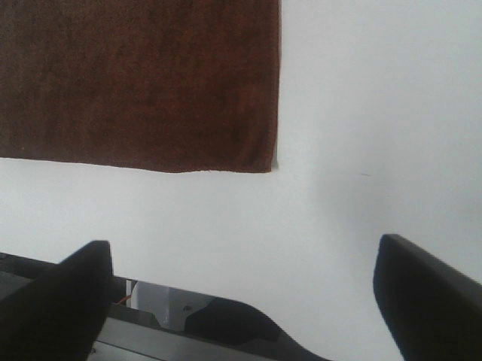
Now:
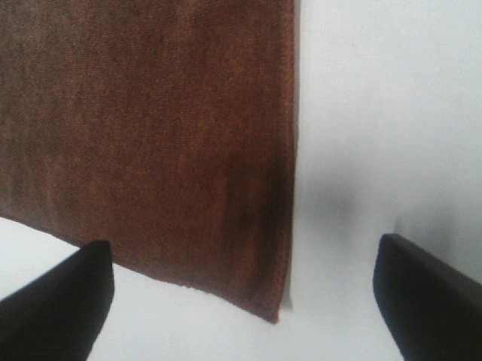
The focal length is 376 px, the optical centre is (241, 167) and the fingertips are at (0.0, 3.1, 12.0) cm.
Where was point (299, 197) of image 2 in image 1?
[283, 93]
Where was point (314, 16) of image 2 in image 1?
out of view
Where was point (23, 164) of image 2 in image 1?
[60, 109]
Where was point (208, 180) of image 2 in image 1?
[221, 92]
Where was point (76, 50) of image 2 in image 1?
[121, 17]
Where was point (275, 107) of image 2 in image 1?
[267, 38]
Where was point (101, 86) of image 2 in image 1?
[140, 40]
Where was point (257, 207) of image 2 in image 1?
[256, 103]
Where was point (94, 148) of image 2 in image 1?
[130, 86]
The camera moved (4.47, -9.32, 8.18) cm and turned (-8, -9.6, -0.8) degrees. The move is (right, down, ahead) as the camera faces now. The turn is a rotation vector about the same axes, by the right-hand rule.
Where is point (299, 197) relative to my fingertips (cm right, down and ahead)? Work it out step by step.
Match in image 1: (283, 93)
Lens distortion: small
With the camera's turn undone = (283, 93) rotated by (8, 9.6, 0.8) degrees = (353, 34)
Shift in y = 34 - 197 = -163 px
Pixels from centre = 34 - 167 = -133 px
Depth = (focal length * move down - pixels from centre * move ahead) / shift = (376 * (-9.32) - (-133) * 8.18) / (-163) = (-3504.32 - (-1087.94)) / (-163) = -2416.38 / (-163) = 14.8 cm
Right of the camera = (x - centre x) * depth / focal length = (299 - 241) * 14.8 / 376 = 2.3 cm
Down from the camera = (y - centre y) * depth / focal length = (197 - 167) * 14.8 / 376 = 1.2 cm
From the fingertips = (right, down, depth) - fingertips = (2.3, 1.2, 14.8) - (0.0, 3.1, 12.0) = (2.3, -1.9, 2.8) cm
Is that point where the fingertips would close? no
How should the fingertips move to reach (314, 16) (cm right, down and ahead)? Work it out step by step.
Match in image 1: out of view, so can't triangulate
Estimated depth: about 13.2 cm
Right of the camera = (x - centre x) * depth / focal length = (314 - 241) * 13.2 / 376 = 2.6 cm
Down from the camera = (y - centre y) * depth / focal length = (16 - 167) * 13.2 / 376 = -5.3 cm
From the fingertips = (right, down, depth) - fingertips = (2.6, -5.3, 13.2) - (0.0, 3.1, 12.0) = (2.6, -8.4, 1.2) cm
Is that point where the fingertips would close? no
